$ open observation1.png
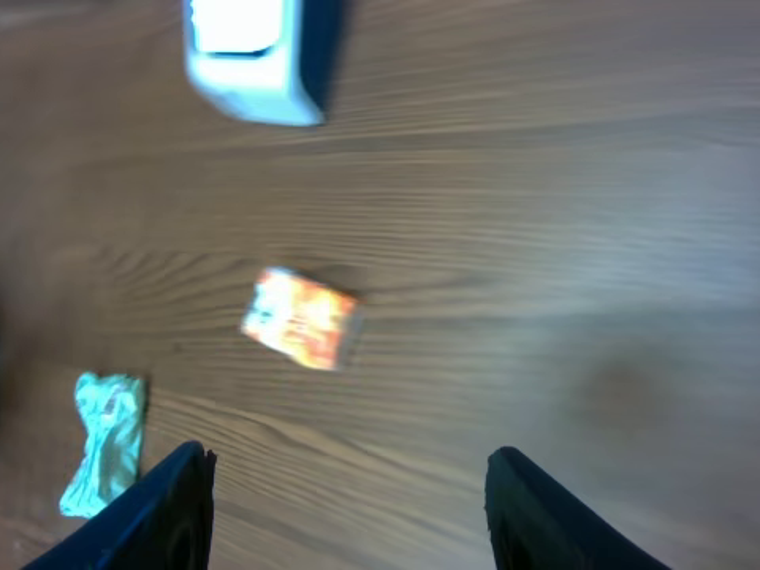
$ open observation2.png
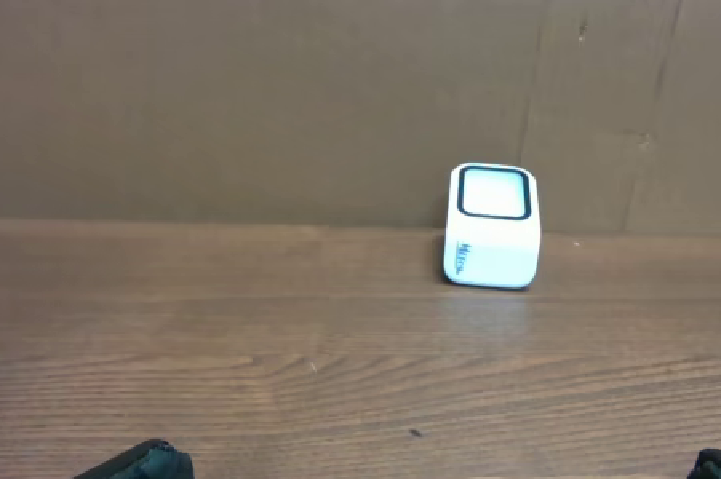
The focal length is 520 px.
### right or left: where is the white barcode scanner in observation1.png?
left

